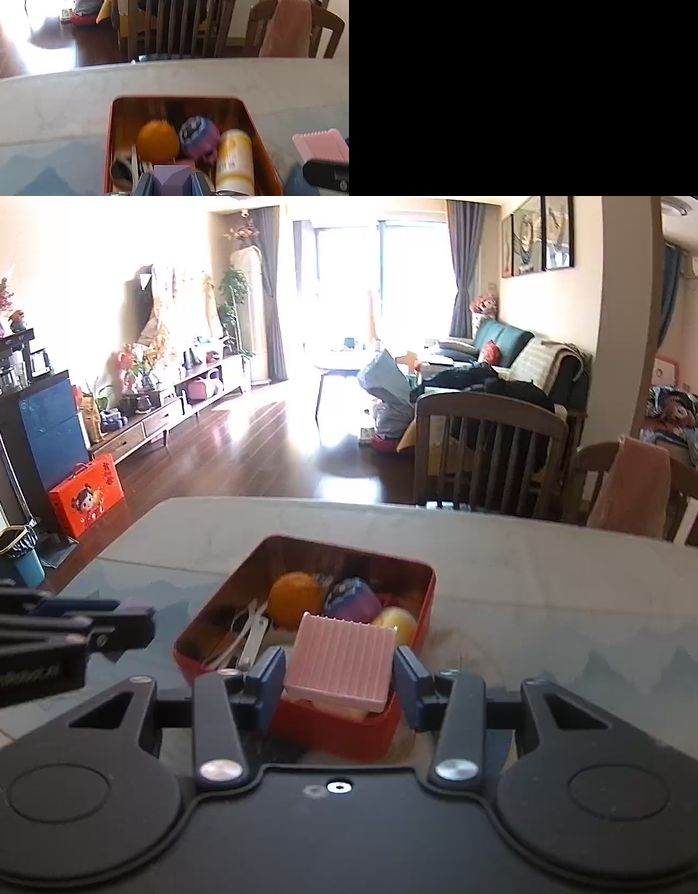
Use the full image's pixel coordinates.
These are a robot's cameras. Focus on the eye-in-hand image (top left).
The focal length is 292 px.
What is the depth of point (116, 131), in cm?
39.8
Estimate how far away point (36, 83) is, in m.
0.494
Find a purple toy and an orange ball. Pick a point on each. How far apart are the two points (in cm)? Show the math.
Purple toy: pixel (199, 137), depth: about 35.3 cm
Orange ball: pixel (157, 141), depth: about 34.2 cm
Difference in the image plane: about 5.1 cm
Depth difference = 35.3 - 34.2 = 1.1 cm
Straight-line distance = sqrt(difference in the image plane^2 + depth difference^2) = sqrt(5.1^2 + 1.1^2) = 5.2 cm
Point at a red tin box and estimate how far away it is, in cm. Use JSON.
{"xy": [267, 158], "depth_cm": 32.0}
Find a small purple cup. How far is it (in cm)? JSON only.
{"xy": [172, 195], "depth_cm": 12.8}
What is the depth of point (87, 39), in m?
2.323
